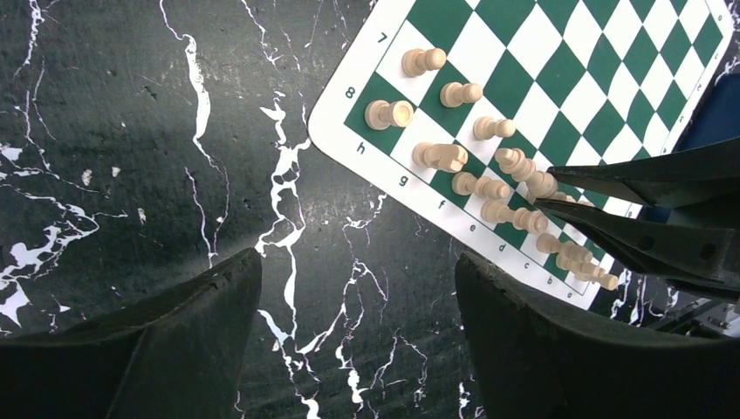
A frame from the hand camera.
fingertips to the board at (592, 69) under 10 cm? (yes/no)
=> No
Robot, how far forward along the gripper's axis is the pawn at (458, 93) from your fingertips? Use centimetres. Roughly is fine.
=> 12
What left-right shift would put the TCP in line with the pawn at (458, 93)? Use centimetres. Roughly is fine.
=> right by 6
